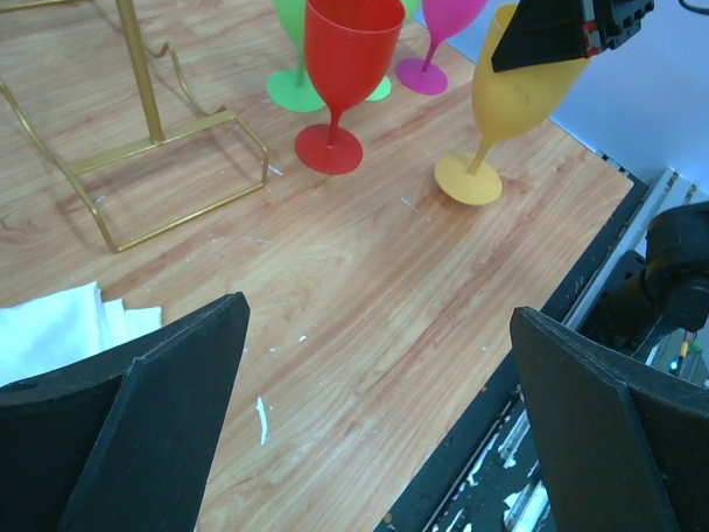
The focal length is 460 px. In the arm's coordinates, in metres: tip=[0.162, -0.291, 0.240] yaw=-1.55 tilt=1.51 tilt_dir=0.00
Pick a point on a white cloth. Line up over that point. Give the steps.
White cloth: pixel (50, 333)
Spot straight below the gripper: (301, 460)
Gap right in the image ≈ -0.183 m
Gap up in the image ≈ 0.063 m
Image right, in the arm's axes = (cos(yaw), sin(yaw)) = (cos(-1.55), sin(-1.55)) = (0.021, -1.000)
Image up, in the arm's axes = (-sin(yaw), cos(yaw)) = (1.000, 0.021)
Move = gap right · image right + gap up · image up = -0.183 · (0.021, -1.000) + 0.063 · (1.000, 0.021) = (0.059, 0.184) m
Target = tip + move = (0.162, -0.291) + (0.059, 0.184) = (0.221, -0.107) m
Distance to move = √(0.059² + 0.184²) = 0.193 m
Lined up already (within 0.02 m)? 0.193 ≥ 0.02, so no
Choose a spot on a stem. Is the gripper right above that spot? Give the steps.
Stem: pixel (485, 147)
Spot straight below the gripper: (301, 460)
Gap right in the image ≈ 0.135 m
Gap up in the image ≈ 0.275 m
Image right, in the arm's axes = (cos(yaw), sin(yaw)) = (cos(-1.55), sin(-1.55)) = (0.021, -1.000)
Image up, in the arm's axes = (-sin(yaw), cos(yaw)) = (1.000, 0.021)
Move = gap right · image right + gap up · image up = 0.135 · (0.021, -1.000) + 0.275 · (1.000, 0.021) = (0.278, -0.129) m
Target = tip + move = (0.162, -0.291) + (0.278, -0.129) = (0.440, -0.420) m
Distance to move = √(0.278² + (-0.129)²) = 0.306 m
Lined up (within 0.02 m)? 0.306 ≥ 0.02, so no
